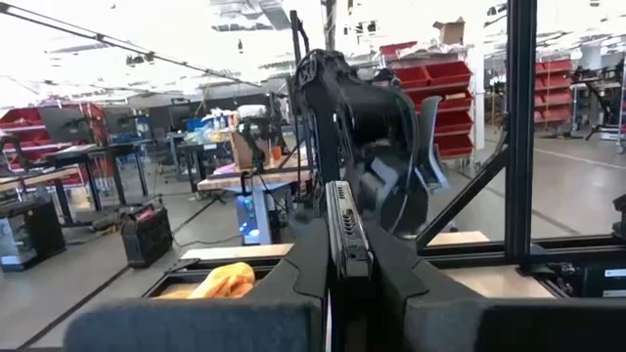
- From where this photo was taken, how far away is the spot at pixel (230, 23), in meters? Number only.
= 4.58
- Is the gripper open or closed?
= The gripper is nearly closed, with its fingers close together around a thin grey and black object.
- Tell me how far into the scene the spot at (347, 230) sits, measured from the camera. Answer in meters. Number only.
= 0.09
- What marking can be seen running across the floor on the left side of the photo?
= A dark straight line runs diagonally across the grey floor.
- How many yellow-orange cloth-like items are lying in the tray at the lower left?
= One crumpled item.
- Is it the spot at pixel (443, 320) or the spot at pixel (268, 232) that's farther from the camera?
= spot at pixel (268, 232)
